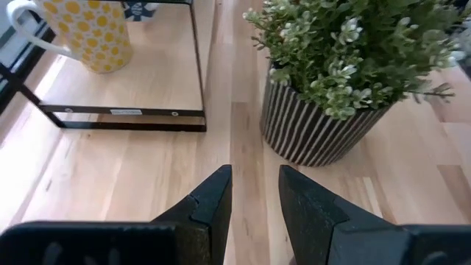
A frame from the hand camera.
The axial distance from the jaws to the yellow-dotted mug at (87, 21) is 18.7 cm.
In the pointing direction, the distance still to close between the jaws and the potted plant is 8.7 cm.
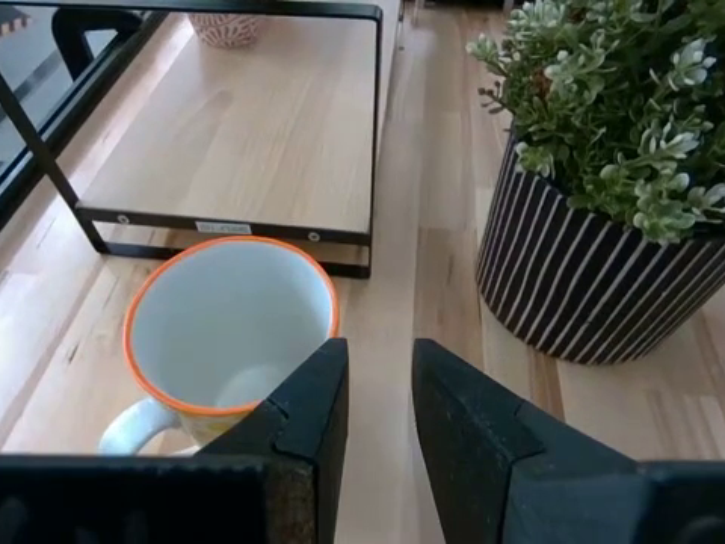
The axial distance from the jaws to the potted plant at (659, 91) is 9.5 cm.
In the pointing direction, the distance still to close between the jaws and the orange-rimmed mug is 12.8 cm.
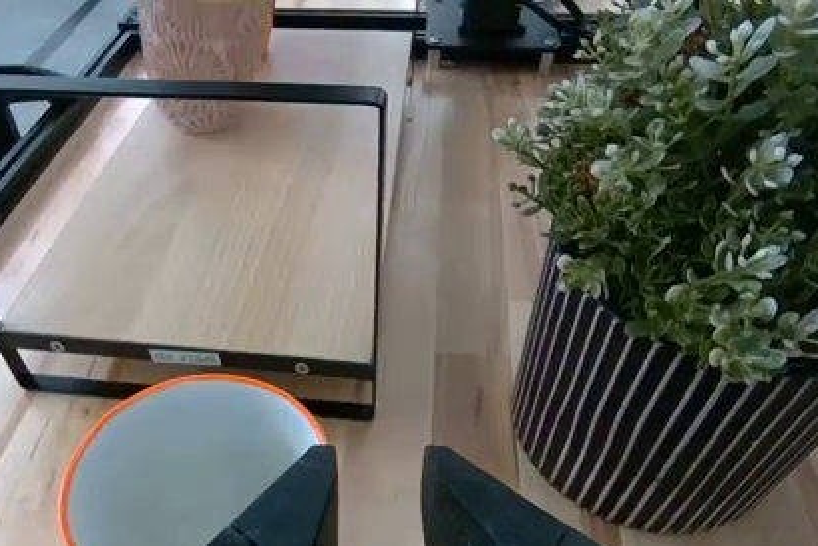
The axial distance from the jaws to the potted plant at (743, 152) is 9.5 cm.
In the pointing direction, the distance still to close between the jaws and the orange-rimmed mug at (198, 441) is 12.0 cm.
